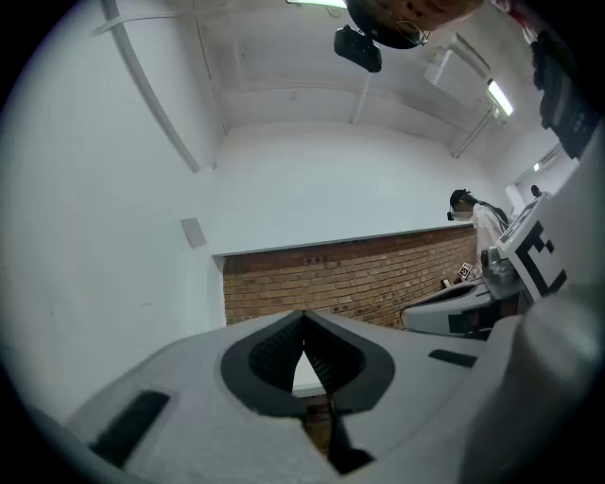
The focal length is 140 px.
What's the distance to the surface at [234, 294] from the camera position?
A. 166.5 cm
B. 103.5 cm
B. 103.5 cm
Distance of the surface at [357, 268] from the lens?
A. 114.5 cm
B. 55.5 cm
A. 114.5 cm
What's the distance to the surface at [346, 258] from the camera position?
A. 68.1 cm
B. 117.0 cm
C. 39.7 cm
B. 117.0 cm
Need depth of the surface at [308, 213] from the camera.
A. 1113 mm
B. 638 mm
A. 1113 mm
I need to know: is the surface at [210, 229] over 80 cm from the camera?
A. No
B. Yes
B. Yes
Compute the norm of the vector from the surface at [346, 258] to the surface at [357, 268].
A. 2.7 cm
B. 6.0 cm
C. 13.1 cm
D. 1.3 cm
C. 13.1 cm
